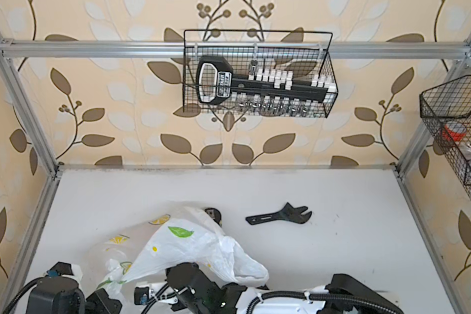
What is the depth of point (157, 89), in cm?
103.5
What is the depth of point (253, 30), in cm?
92.0
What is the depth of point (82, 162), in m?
1.265
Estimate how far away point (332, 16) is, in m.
0.884
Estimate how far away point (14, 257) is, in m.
1.073
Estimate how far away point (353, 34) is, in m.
0.921
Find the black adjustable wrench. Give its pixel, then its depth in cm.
(299, 215), 109.5 cm
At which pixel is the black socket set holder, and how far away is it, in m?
(217, 80), 0.856 m
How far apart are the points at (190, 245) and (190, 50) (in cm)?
48.5
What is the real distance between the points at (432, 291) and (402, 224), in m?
0.220
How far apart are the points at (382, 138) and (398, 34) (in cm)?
34.4
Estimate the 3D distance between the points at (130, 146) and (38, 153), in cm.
30.1
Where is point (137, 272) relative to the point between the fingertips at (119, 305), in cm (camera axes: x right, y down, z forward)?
2.5, -5.5, 4.7
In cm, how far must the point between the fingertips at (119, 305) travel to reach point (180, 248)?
19.5
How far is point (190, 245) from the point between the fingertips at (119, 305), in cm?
21.3
